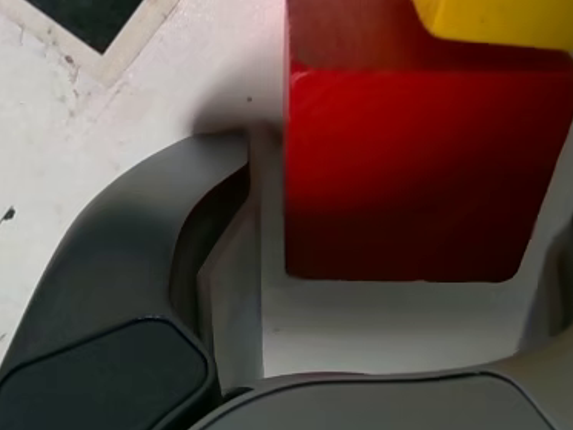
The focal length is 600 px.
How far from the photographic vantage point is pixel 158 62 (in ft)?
0.397

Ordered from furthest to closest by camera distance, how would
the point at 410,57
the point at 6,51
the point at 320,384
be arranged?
the point at 6,51 > the point at 410,57 > the point at 320,384

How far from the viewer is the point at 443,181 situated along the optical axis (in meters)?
0.097

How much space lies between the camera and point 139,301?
77 mm

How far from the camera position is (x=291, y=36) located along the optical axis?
0.094 meters

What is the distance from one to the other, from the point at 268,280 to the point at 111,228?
0.257ft

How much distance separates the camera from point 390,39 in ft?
0.306

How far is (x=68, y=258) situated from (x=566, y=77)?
0.076m

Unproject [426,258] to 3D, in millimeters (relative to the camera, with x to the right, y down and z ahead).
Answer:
(24, 8, 107)

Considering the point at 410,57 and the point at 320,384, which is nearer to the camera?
the point at 320,384

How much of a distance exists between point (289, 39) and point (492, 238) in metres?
0.048

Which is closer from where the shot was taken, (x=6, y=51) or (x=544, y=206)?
(x=6, y=51)

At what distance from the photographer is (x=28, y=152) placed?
0.134 metres

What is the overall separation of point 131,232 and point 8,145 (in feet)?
0.209

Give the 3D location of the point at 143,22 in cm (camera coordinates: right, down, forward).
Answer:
(-2.8, -3.8, 11.6)

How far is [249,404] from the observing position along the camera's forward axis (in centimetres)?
6.2

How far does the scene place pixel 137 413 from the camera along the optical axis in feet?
0.212
